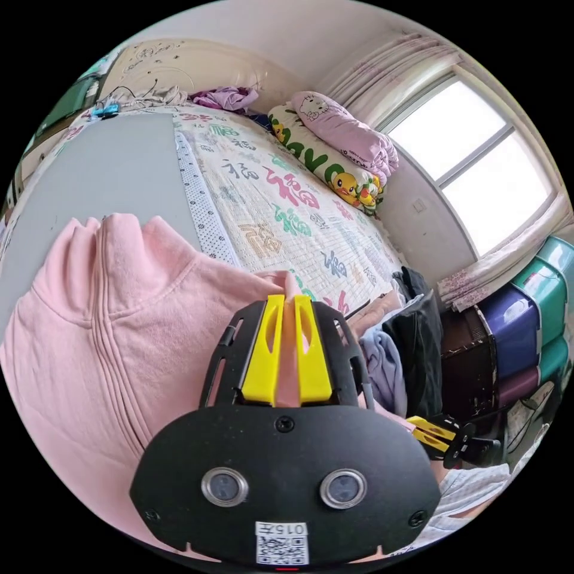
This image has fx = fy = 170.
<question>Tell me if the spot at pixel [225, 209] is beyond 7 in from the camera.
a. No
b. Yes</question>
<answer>b</answer>
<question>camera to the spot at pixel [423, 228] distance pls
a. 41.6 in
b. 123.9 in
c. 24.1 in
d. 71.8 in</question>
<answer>a</answer>
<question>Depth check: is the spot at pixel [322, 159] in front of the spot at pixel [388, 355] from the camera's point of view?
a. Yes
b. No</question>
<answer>b</answer>
